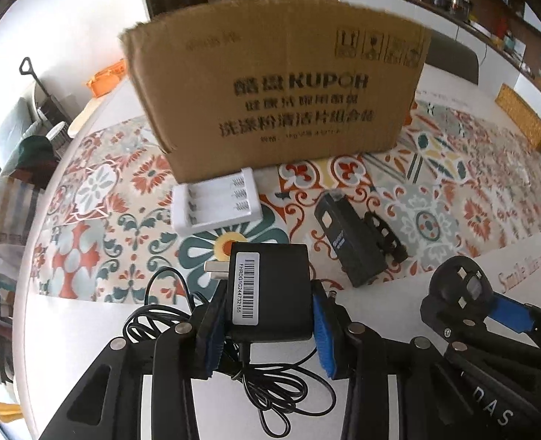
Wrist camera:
Query: Say the depth of the spot at (x=340, y=65). Measure in mm. Answer in a sentence.
Result: It's 129 mm away.
Query: Let me know the depth of the spot at (x=316, y=256). Measure in mm. Answer in a sentence.
Result: I'd estimate 171 mm.
Query: Can you tell if the spot at (x=253, y=277) is more than 200 mm away from the camera? (Y/N)
Result: N
